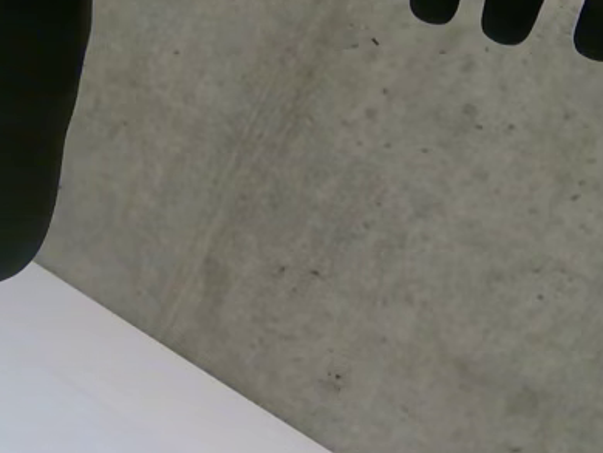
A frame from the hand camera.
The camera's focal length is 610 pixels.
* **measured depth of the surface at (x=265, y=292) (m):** 0.705
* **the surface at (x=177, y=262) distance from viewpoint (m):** 0.737
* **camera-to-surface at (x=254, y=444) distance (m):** 0.616
